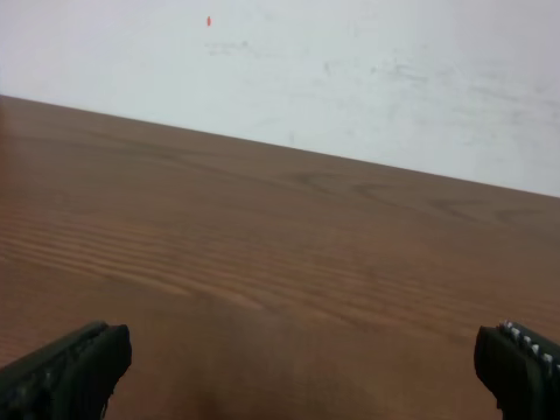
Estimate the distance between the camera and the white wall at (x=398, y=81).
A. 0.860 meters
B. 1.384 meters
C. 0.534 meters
C
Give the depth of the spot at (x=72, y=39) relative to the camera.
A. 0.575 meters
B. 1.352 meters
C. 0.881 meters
A
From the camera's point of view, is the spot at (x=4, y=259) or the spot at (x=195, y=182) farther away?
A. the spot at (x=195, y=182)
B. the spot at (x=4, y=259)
A
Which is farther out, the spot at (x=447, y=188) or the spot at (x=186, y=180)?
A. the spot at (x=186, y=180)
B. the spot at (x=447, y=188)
B
